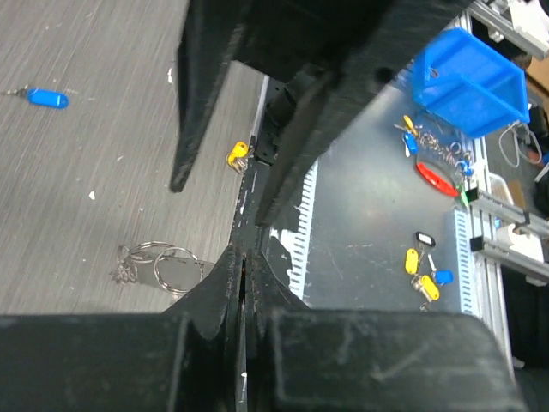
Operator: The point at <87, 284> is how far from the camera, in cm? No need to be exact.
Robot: 42
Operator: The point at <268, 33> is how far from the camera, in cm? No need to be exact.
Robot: 17
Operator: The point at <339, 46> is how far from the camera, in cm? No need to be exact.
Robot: 17
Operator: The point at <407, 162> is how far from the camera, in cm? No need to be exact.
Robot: 77
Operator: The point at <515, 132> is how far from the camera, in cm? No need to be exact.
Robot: 289
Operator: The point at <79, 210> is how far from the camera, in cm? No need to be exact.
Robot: 44
